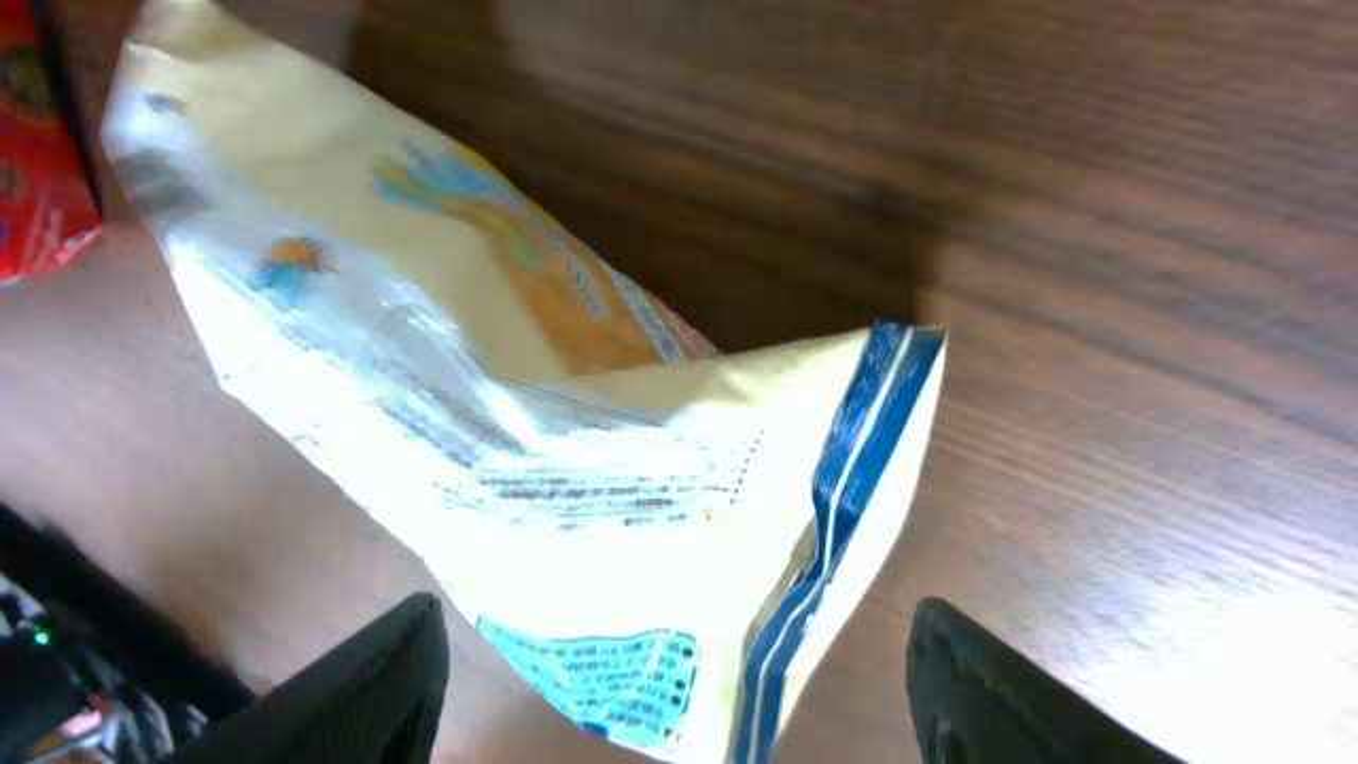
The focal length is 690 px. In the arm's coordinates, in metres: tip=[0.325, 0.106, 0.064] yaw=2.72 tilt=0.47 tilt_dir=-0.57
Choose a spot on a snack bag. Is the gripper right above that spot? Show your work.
Snack bag: at (624, 448)
Spot straight below the gripper: (823, 428)
Gap right in the picture ~ -0.022 m
Gap up in the picture ~ 0.012 m, ignoring height (the point only appears below the landing spot because of the viewpoint)
Picture right, in the arm's axes = (cos(yaw), sin(yaw)) = (cos(2.72), sin(2.72)) = (-0.912, 0.409)
Picture up, in the arm's axes = (-sin(yaw), cos(yaw)) = (-0.409, -0.912)
Move = gap right * picture right + gap up * picture up = -0.022 * (-0.912, 0.409) + 0.012 * (-0.409, -0.912) = (0.015, -0.020) m
Goal = tip + move = (0.325, 0.106) + (0.015, -0.020) = (0.340, 0.086) m
Distance to move = sqrt(0.015**2 + (-0.020)**2) = 0.025 m
Lined up (within 0.02 m)? 0.025 >= 0.02, so no
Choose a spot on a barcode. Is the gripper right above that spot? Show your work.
Barcode: at (177, 200)
Spot straight below the gripper: (823, 428)
Gap right in the picture ~ -0.125 m
Gap up in the picture ~ 0.050 m
Picture right, in the arm's axes = (cos(yaw), sin(yaw)) = (cos(2.72), sin(2.72)) = (-0.912, 0.409)
Picture up, in the arm's axes = (-sin(yaw), cos(yaw)) = (-0.409, -0.912)
Move = gap right * picture right + gap up * picture up = -0.125 * (-0.912, 0.409) + 0.050 * (-0.409, -0.912) = (0.094, -0.097) m
Goal = tip + move = (0.325, 0.106) + (0.094, -0.097) = (0.419, 0.009) m
Distance to move = sqrt(0.094**2 + (-0.097)**2) = 0.135 m
Lined up (within 0.02 m)? 0.135 >= 0.02, so no
